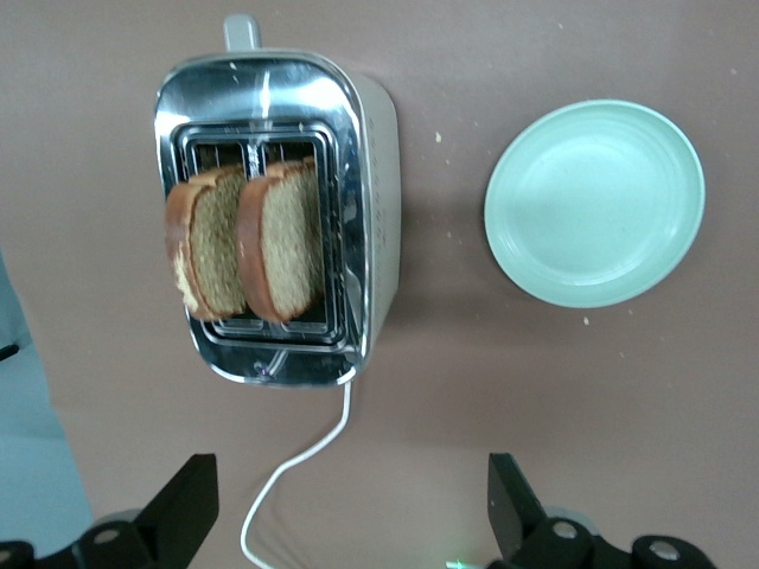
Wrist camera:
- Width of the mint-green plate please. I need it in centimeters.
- approximately 19.8 centimeters
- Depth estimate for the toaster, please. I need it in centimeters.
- approximately 29.8 centimeters
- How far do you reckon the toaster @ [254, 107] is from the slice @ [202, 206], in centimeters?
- approximately 7.3 centimeters
